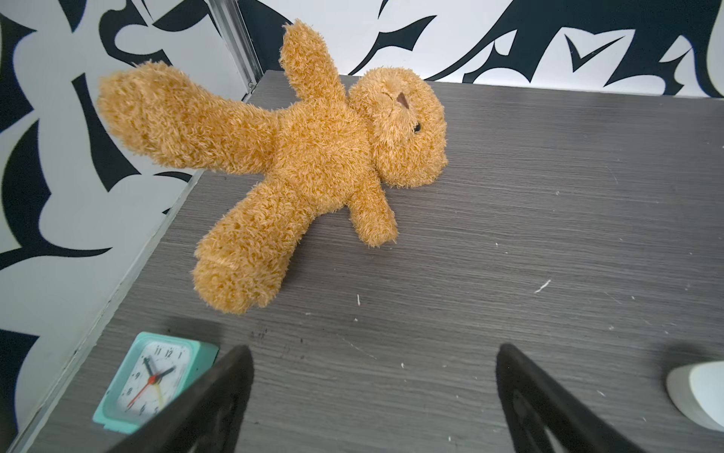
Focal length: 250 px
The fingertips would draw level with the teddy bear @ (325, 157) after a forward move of 19 centimeters.
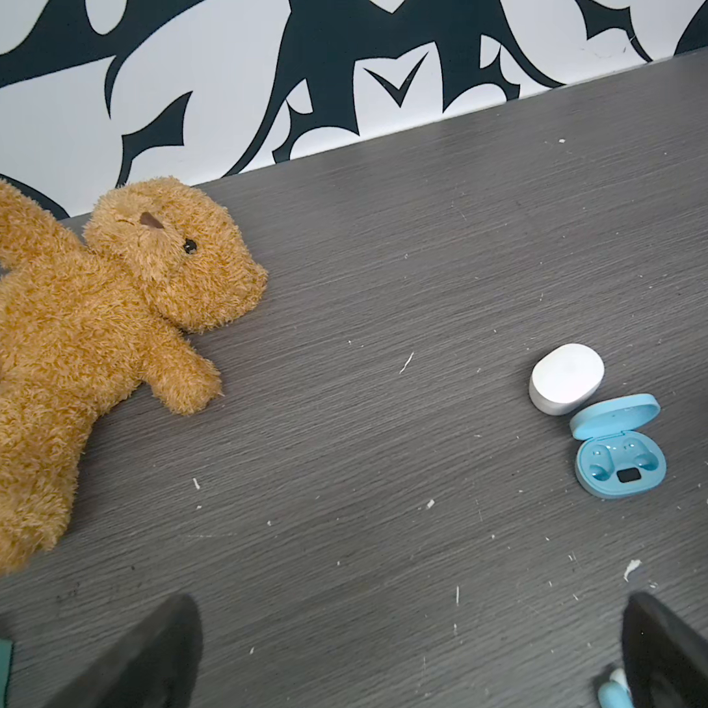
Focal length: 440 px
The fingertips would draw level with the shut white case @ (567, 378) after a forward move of 23 centimeters.
